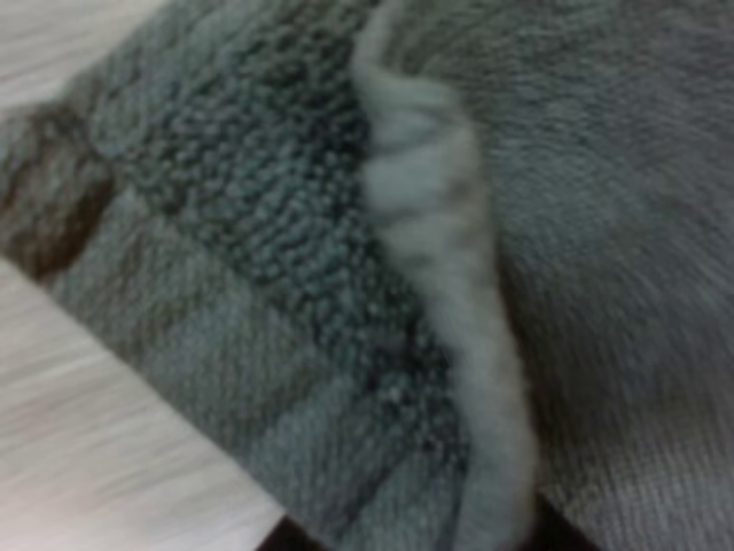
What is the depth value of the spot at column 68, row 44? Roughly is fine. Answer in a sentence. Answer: In camera coordinates, the spot at column 68, row 44 has a depth of 10 centimeters.
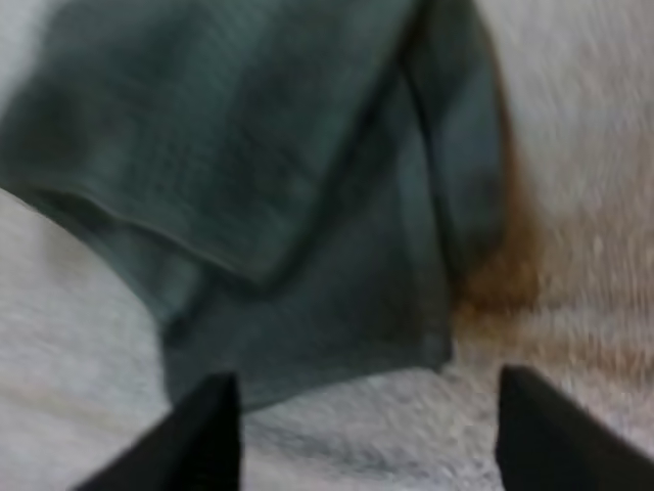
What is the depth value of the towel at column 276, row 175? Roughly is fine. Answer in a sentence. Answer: In camera coordinates, the towel at column 276, row 175 has a depth of 24 centimeters.
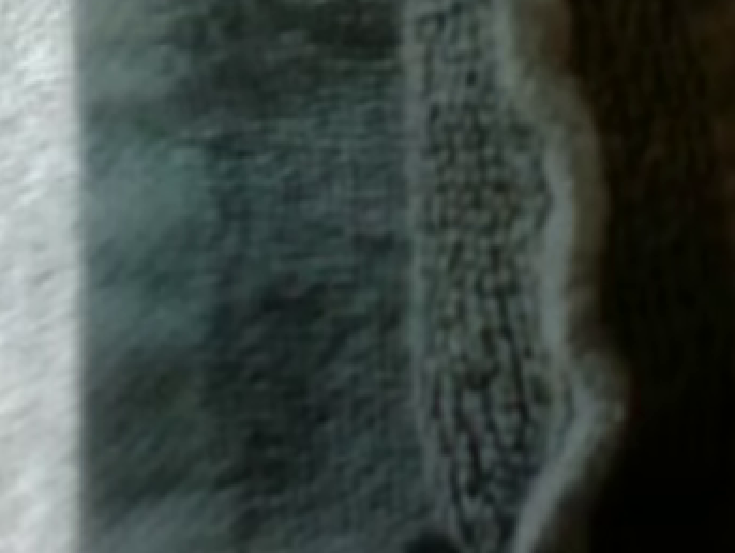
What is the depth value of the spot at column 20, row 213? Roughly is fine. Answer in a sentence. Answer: In camera coordinates, the spot at column 20, row 213 has a depth of 16 centimeters.
